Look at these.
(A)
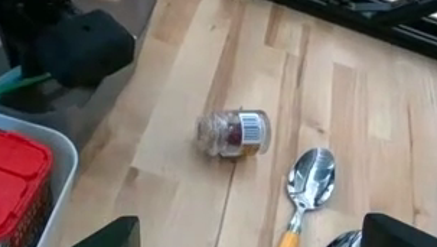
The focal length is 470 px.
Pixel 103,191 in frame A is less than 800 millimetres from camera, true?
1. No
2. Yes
2.
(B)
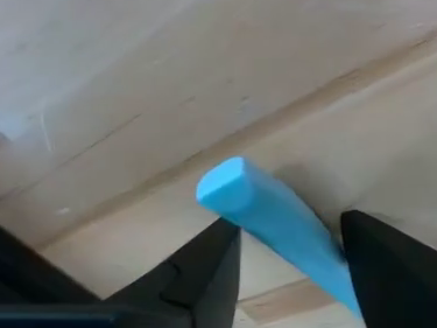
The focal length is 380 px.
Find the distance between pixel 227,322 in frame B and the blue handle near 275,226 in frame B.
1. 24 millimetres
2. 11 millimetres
1.
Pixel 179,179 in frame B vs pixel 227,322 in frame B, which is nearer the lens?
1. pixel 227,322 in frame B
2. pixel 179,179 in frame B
1.
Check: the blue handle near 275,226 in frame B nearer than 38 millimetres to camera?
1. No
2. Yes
1.
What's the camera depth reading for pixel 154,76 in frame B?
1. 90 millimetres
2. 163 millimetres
1.
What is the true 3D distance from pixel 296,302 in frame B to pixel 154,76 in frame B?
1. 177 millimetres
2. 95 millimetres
2.
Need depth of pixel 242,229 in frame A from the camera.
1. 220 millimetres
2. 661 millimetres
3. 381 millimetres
3.
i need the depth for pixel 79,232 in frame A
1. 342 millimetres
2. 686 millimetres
1.
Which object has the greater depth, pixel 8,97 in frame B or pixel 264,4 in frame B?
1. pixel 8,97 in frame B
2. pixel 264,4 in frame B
1.
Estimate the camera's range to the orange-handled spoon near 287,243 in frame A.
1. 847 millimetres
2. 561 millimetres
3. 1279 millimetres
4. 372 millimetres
4.
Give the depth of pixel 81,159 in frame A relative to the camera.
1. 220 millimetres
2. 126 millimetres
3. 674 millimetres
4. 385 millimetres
4.
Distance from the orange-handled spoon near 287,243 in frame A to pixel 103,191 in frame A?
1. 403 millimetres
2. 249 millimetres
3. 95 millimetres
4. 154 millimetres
4.
